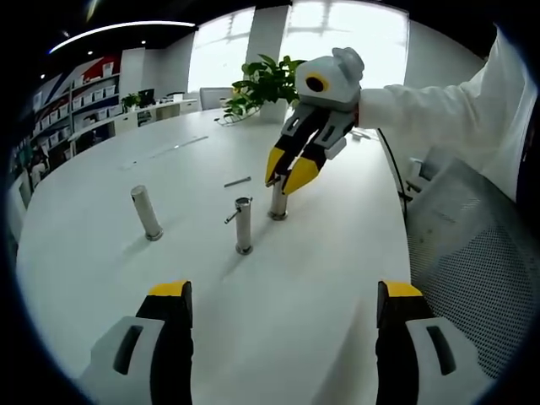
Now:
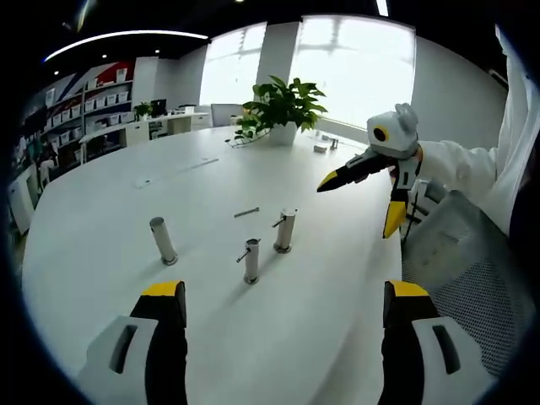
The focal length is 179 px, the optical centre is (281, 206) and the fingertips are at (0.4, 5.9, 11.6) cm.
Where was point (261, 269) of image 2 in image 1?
[254, 238]
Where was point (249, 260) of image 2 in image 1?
[240, 227]
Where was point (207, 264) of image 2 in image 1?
[194, 236]
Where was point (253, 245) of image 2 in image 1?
[244, 204]
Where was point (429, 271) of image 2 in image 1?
[435, 239]
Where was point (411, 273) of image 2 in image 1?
[416, 243]
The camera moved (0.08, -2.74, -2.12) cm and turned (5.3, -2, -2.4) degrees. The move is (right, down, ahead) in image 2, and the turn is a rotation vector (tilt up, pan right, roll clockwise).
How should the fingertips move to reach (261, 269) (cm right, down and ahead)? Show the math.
In image 1: (254, 238)
Lens distortion: too large to triangulate
Depth by eye ≈ 22.3 cm
Right of the camera ≈ -2.6 cm
Down from the camera ≈ 8.2 cm
Offset = (right, down, depth) − fingertips = (-2.6, 8.2, 22.3) − (0.4, 5.9, 11.6) = (-3.0, 2.3, 10.7) cm
Between the fingers? no
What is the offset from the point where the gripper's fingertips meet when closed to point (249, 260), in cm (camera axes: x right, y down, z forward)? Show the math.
In image 1: (240, 227)
Lens distortion: too large to triangulate
Depth by eye ≈ 18.1 cm
Right of the camera ≈ -3.4 cm
Down from the camera ≈ 5.6 cm
Offset = (right, down, depth) − fingertips = (-3.4, 5.6, 18.1) − (0.4, 5.9, 11.6) = (-3.8, -0.3, 6.5) cm
Between the fingers? no
